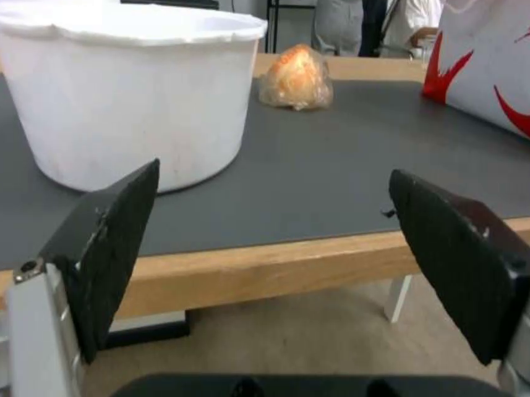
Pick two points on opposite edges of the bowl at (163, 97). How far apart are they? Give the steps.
Real span: about 18.6 cm
Endpoints: (11, 95), (248, 99)
Span in pixels = sqrt((248 - 11)^2 + (99 - 95)^2) = 237 px
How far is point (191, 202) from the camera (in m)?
0.241
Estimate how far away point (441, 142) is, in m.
0.381
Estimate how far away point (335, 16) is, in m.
1.945
